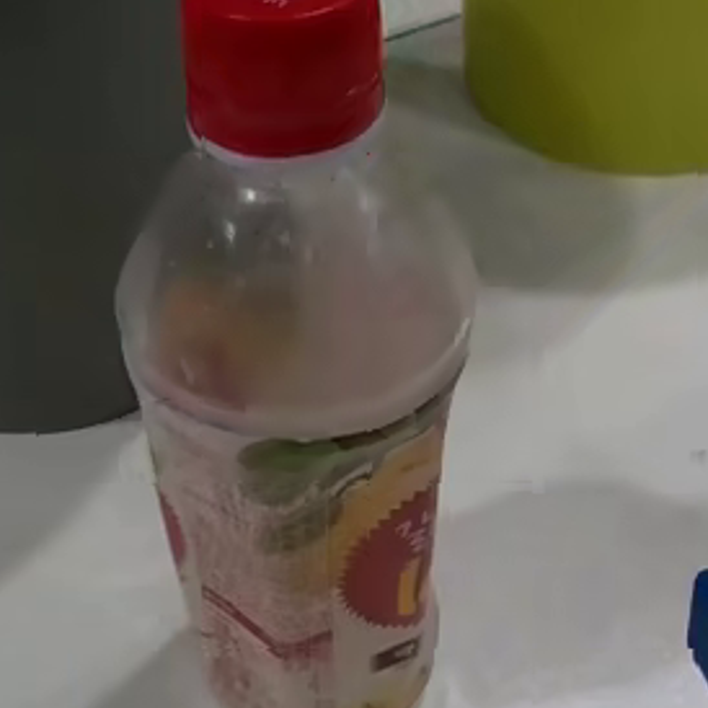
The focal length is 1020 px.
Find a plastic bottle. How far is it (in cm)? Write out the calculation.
Pixel: (301, 355)
Edge pixels: (121, 325), (462, 364)
Apparent span = sqrt((462 - 121)^2 + (364 - 325)^2) = 343 px
Physical span ≈ 6.2 cm
Distance from the camera = focal length * physical span / apparent span = 1020 * 6.2 / 343 = 18.4 cm
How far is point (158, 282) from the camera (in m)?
0.176
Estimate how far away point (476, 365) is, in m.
0.376
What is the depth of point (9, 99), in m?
0.253
